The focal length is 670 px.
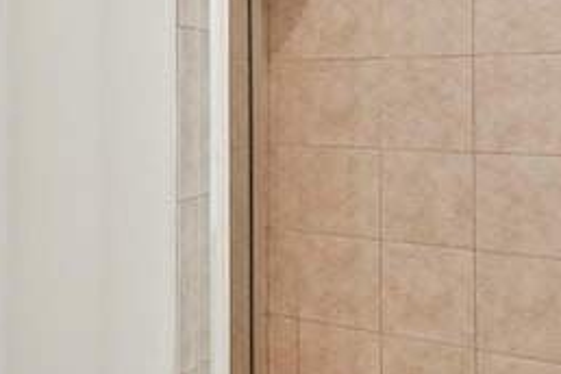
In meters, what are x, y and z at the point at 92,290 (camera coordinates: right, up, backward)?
(-0.28, -0.15, -1.05)

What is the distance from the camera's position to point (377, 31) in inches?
81.6

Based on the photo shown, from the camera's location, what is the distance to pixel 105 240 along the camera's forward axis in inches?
41.2

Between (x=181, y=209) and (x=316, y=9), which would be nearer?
(x=181, y=209)

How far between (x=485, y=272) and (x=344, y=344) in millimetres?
538

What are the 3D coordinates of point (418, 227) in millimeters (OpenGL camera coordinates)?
(430, -117, -2092)

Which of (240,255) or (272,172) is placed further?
(272,172)

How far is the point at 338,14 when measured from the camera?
212cm

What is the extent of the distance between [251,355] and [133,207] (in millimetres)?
361

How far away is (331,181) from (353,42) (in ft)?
1.51

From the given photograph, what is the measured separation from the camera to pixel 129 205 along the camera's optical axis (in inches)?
41.6

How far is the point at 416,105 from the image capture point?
205cm

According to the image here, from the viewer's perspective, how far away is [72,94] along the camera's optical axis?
0.98m

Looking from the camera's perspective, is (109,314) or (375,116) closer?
(109,314)

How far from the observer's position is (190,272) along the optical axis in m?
1.12

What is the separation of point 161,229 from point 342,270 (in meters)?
1.23

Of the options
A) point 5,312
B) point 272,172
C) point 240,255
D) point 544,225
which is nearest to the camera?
point 5,312

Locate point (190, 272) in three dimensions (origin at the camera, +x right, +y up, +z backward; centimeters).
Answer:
(-14, -13, -112)

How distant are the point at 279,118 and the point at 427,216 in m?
0.59

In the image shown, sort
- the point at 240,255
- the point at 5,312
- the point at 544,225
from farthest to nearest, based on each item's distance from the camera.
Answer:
1. the point at 544,225
2. the point at 240,255
3. the point at 5,312

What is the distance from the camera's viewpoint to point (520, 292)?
1.96 m

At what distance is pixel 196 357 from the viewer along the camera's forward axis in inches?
44.8

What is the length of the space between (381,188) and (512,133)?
0.44 meters
